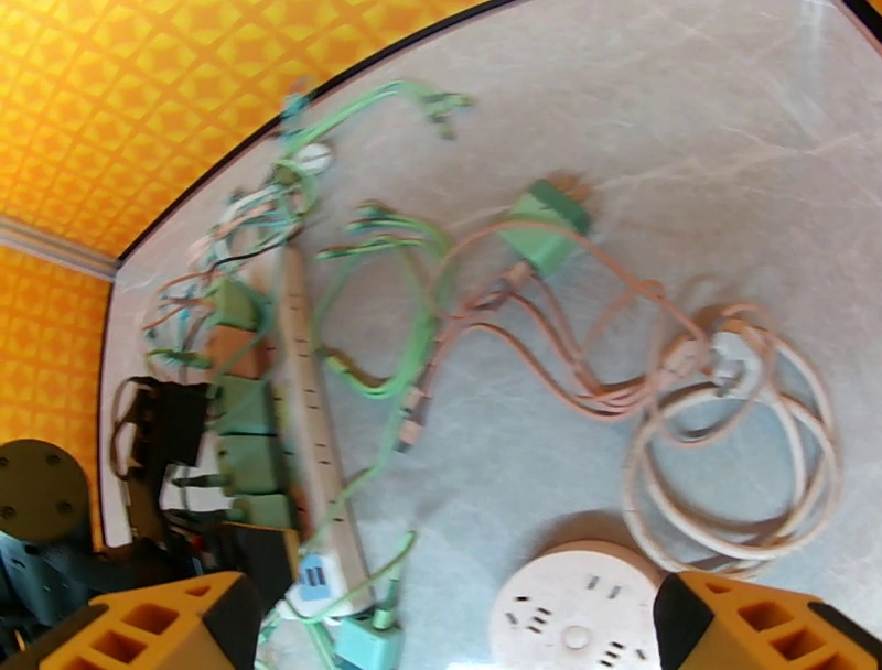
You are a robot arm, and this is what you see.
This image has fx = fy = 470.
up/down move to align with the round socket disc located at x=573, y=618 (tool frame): 0.131 meters down.
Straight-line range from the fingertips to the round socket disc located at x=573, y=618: 0.158 meters.
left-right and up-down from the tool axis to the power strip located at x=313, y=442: 0.104 meters left; 0.115 meters down.
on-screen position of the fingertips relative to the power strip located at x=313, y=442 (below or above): Below.
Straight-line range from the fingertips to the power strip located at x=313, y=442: 0.253 meters.
